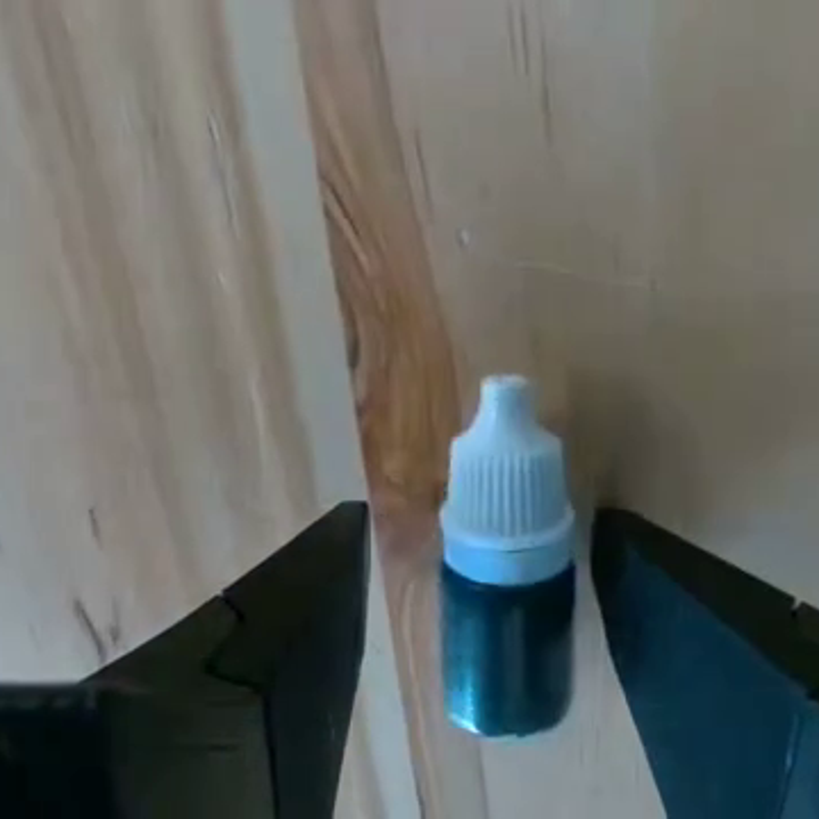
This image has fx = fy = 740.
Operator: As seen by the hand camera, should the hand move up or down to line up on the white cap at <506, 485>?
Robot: up
